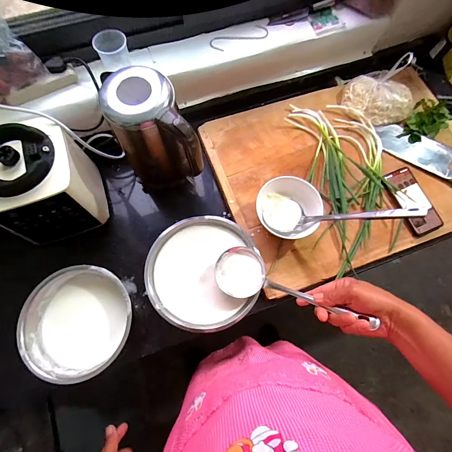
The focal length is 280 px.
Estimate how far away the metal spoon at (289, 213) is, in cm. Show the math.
Opposite edges: (262, 214), (426, 214)
Actual span parallel to the image plane ≈ 32.9 cm
Span in pixels = 426 - 262 = 164 px
Distance from the camera = focal length * actual span / span in pixels = 280 * 32.9 / 164 = 56.2 cm
